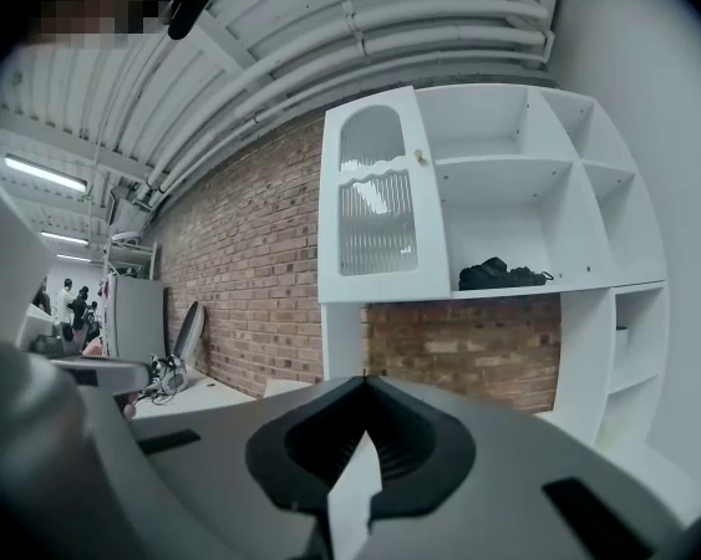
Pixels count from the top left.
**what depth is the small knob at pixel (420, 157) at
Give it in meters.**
Its depth is about 0.370 m.

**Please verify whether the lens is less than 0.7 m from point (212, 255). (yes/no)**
No.

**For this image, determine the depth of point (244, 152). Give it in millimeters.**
Maybe 1257 mm.

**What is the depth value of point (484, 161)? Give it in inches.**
Maybe 13.5 in.

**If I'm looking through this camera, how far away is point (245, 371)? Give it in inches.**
Point (245, 371) sits about 38.5 in away.

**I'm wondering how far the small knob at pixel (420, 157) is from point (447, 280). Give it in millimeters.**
About 287 mm.

